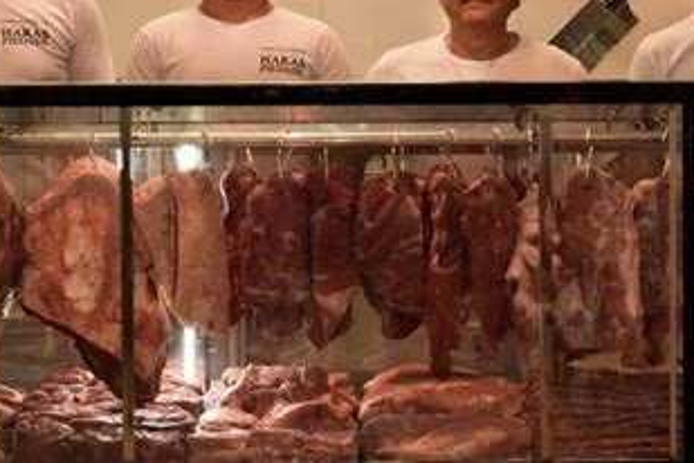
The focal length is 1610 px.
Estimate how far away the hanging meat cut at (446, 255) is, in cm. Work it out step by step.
Opposite edges: (446, 160), (446, 374)
True span ≈ 36.4 cm
Span in the image = 374 − 160 = 214 px
Distance from the camera = focal length × true span / span in the image = 1610 × 36.4 / 214 = 273.9 cm
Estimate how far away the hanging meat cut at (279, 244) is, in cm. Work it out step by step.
Opposite edges: (275, 172), (274, 338)
True span ≈ 28.2 cm
Span in the image = √((275 − 274)² + (338 − 172)²) = 166 px
Distance from the camera = focal length × true span / span in the image = 1610 × 28.2 / 166 = 273.5 cm
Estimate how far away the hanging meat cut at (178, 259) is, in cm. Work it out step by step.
Opposite edges: (178, 171), (201, 330)
True span ≈ 26.8 cm
Span in the image = √((201 − 178)² + (330 − 171)²) = 161 px
Distance from the camera = focal length × true span / span in the image = 1610 × 26.8 / 161 = 268.0 cm
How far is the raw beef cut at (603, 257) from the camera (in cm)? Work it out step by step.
Opposite edges: (593, 164), (593, 352)
True span ≈ 30.9 cm
Span in the image = 352 − 164 = 188 px
Distance from the camera = focal length × true span / span in the image = 1610 × 30.9 / 188 = 264.6 cm
